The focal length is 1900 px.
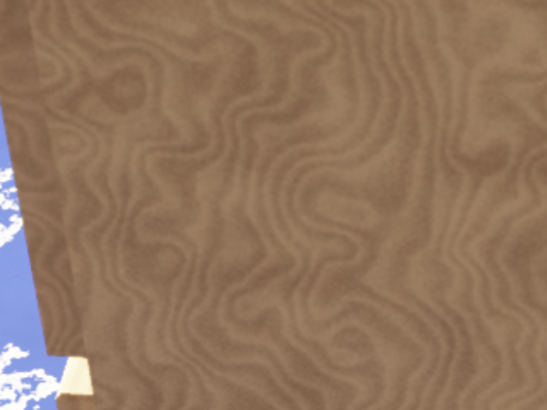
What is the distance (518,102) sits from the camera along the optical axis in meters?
0.30

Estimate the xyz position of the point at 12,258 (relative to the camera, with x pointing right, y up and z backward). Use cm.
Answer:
(-12.1, -2.5, -88.7)

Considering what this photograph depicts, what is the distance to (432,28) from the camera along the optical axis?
293 millimetres

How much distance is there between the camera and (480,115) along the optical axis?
30.2 centimetres

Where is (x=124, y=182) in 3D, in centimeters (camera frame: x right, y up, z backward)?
(-2.5, 0.4, -32.3)

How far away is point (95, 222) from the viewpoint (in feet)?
1.08

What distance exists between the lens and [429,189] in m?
0.31

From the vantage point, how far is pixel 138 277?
0.34 meters

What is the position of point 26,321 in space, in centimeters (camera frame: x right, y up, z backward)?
(-11.0, -5.2, -85.3)

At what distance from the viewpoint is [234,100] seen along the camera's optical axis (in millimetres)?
308

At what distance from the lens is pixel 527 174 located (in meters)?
0.31

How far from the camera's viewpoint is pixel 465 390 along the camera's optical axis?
0.34m
